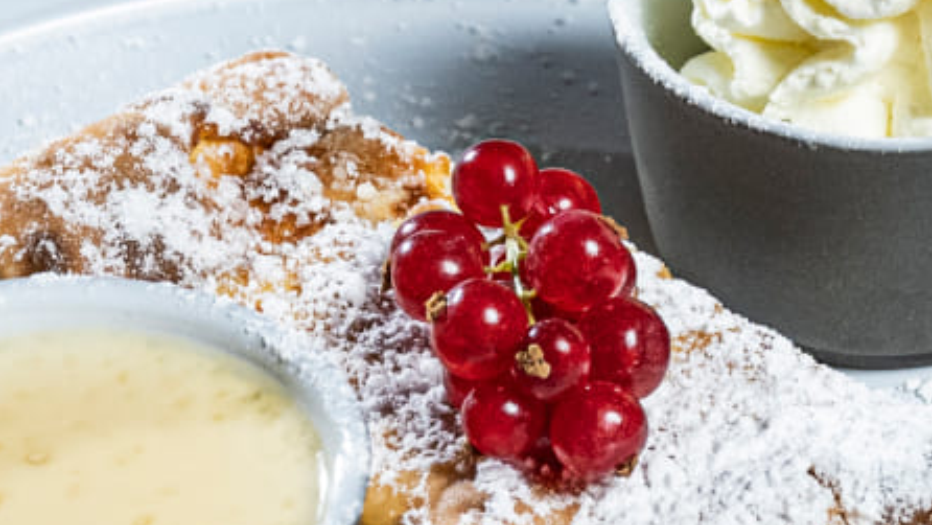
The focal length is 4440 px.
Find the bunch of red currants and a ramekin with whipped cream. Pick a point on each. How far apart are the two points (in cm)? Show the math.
Bunch of red currants: pixel (531, 316), depth ~ 56.1 cm
Ramekin with whipped cream: pixel (889, 76), depth ~ 60.4 cm
Difference across the image ~ 5.6 cm
Depth difference = 60.4 - 56.1 = 4.3 cm
Distance = sqrt(difference across the image**2 + depth difference**2) = sqrt(5.6**2 + 4.3**2) = 7.1 cm
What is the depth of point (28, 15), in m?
0.672
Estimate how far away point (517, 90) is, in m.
0.665
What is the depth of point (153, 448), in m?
0.548
